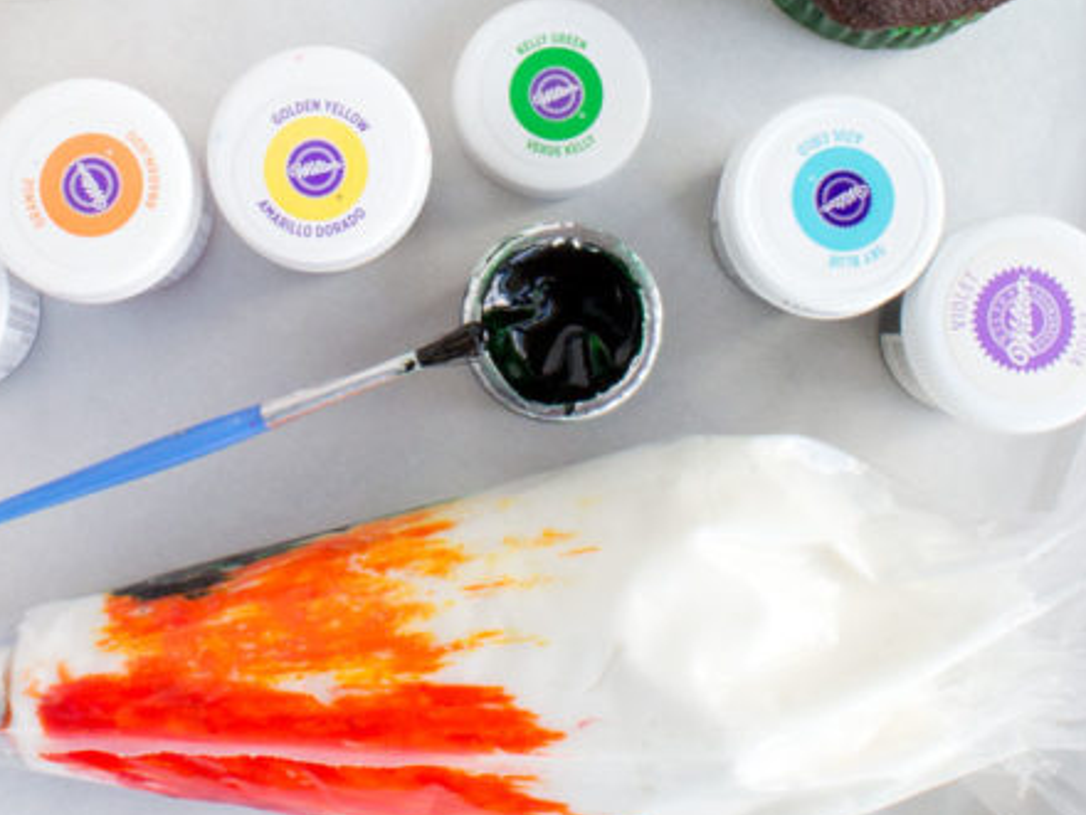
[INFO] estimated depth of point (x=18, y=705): 38.0 cm
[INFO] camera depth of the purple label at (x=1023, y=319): 38.5 cm
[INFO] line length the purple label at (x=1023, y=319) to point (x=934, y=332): 1.6 cm
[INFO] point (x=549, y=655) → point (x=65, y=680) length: 8.7 cm
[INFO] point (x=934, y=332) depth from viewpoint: 38.7 cm
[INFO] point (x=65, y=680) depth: 37.9 cm
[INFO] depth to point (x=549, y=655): 35.6 cm
